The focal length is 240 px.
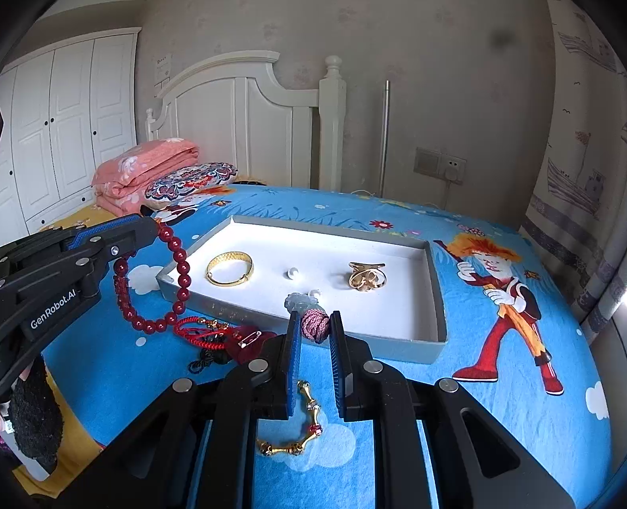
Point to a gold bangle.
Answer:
[229,268]

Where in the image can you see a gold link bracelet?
(297, 430)

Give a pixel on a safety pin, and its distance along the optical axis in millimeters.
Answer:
(249, 338), 185 millimeters

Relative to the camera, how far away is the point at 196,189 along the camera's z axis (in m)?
0.723

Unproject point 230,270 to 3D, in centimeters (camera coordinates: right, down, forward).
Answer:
(-10.3, 2.0, 29.3)

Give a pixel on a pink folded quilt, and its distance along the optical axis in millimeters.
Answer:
(146, 172), 921 millimeters

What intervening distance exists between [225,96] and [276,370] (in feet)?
4.068

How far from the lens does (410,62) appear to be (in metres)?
0.576

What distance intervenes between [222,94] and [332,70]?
0.587 meters

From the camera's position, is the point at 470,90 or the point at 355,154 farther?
the point at 355,154

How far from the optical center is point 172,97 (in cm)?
110.5

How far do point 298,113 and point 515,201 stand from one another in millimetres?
842

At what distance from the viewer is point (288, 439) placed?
5.25 inches

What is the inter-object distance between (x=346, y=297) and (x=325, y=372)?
0.093 metres

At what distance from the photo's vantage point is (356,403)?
61 mm

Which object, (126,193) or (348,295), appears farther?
(126,193)

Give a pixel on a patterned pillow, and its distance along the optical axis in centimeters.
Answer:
(192, 182), 72.5 centimeters

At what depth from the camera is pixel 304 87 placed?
0.798 m

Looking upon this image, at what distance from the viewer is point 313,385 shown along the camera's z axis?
173 millimetres

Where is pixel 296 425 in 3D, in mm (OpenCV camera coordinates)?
(-12, 122, 144)

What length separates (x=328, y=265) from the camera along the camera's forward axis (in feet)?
0.994

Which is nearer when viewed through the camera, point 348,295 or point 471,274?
point 348,295

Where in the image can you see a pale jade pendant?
(298, 301)
